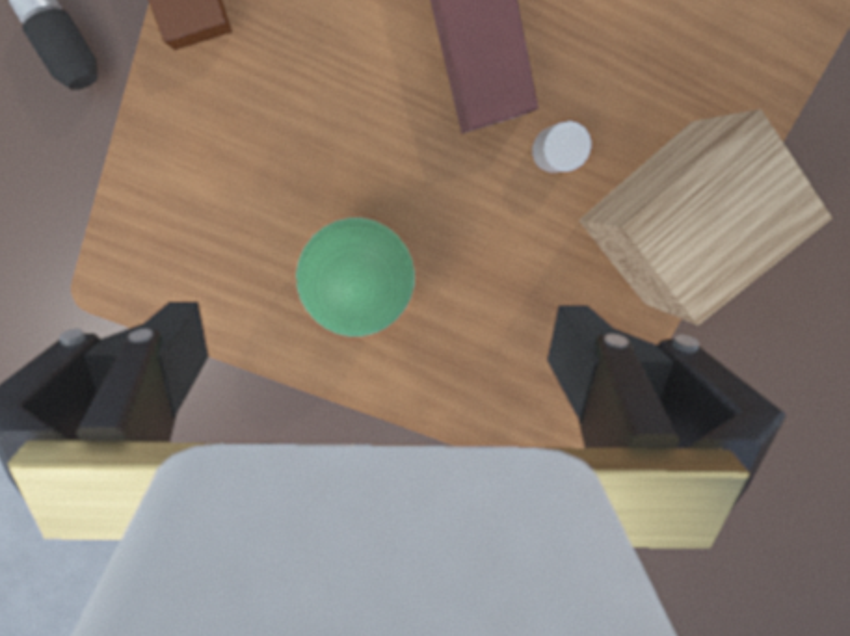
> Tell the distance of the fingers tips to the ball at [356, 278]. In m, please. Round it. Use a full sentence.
The Euclidean distance from the gripper fingertips to the ball at [356, 278] is 0.08 meters.
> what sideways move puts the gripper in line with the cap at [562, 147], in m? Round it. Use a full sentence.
For the fingers to line up with the cap at [562, 147], the hand should shift 0.09 meters to the right.
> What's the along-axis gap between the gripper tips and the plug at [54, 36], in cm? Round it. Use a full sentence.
The remaining forward travel before the fingers are even with the plug at [54, 36] is 13 centimeters.
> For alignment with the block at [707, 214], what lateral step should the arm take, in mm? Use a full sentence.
For the fingers to line up with the block at [707, 214], the hand should shift 147 millimeters to the right.
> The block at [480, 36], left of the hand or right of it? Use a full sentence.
To grasp the block at [480, 36], the jaws have to slide right.
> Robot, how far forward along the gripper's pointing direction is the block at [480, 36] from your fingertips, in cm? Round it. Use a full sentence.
Along the gripper's pointing direction, the block at [480, 36] lies ahead of the fingertips by 14 centimeters.
